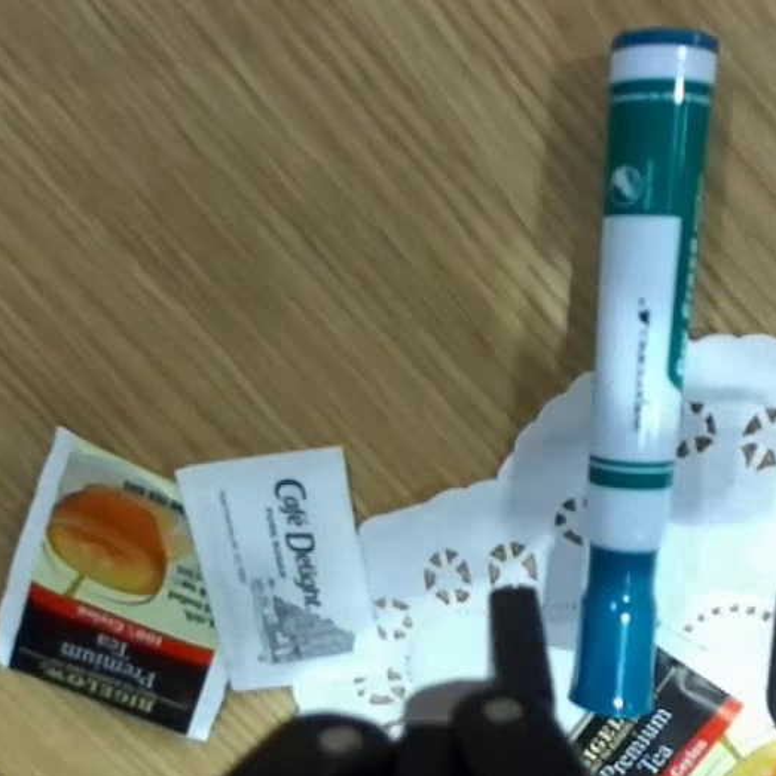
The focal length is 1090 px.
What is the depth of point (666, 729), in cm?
25.6
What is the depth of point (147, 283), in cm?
23.9
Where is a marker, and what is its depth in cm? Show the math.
Location: (641, 342)
Edges: (593, 369), (683, 378)
Size in pixels = sqrt((683 - 593)^2 + (378 - 369)^2) = 90 px
True size ≈ 1.8 cm
Distance = focal length * true size / size in pixels = 1090 * 1.8 / 90 = 21.8 cm
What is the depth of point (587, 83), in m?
0.216
